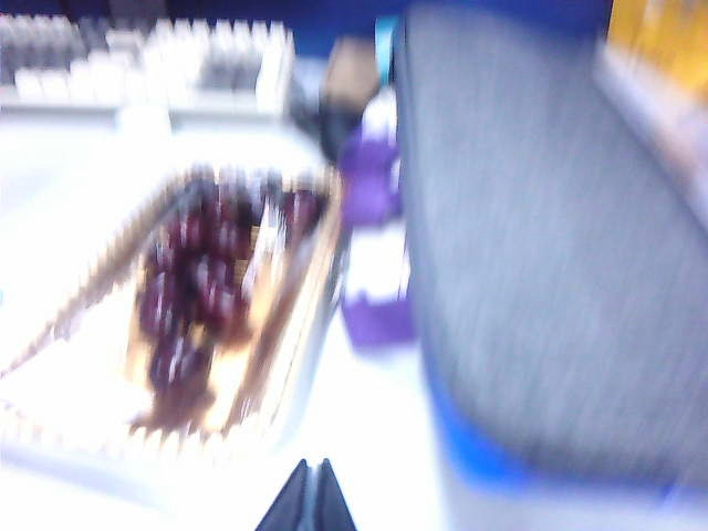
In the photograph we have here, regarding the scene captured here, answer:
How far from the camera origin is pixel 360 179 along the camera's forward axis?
35.3 centimetres

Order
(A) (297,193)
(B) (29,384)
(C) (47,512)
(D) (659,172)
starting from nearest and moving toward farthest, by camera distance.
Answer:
(C) (47,512) < (B) (29,384) < (D) (659,172) < (A) (297,193)

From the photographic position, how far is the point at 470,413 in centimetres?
17.0

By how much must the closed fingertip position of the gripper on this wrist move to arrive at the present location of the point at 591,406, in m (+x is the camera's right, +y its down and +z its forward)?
(0.089, 0.012, 0.079)

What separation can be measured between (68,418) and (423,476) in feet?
0.534

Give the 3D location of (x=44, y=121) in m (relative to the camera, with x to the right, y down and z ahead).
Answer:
(-0.295, -0.134, 0.473)

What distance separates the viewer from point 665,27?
511mm

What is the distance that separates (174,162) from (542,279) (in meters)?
0.327

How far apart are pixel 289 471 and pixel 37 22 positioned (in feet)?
1.813

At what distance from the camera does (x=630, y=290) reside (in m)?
0.223

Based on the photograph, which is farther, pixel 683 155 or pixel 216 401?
pixel 683 155

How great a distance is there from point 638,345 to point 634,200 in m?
0.108

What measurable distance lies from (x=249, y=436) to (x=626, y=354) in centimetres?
15.6

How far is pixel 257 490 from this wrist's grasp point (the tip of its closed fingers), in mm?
142

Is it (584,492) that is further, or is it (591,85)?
(591,85)

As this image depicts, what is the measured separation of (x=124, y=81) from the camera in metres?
0.465

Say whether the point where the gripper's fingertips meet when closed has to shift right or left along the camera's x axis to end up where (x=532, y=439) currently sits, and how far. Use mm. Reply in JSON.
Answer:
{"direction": "right", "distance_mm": 65}

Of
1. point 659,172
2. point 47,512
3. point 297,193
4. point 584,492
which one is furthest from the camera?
point 297,193

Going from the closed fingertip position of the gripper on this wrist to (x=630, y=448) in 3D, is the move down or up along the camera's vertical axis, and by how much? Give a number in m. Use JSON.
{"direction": "down", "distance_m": 0.023}

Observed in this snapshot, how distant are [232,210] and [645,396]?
25.6 cm

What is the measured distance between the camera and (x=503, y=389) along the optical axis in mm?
178

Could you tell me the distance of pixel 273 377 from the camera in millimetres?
234

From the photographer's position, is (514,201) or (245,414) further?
(514,201)

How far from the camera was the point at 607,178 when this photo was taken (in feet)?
0.944

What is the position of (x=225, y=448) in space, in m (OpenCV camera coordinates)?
(-0.057, 0.077, 0.211)

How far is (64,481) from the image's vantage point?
219mm

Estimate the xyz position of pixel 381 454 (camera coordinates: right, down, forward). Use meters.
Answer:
(0.010, 0.088, 0.234)
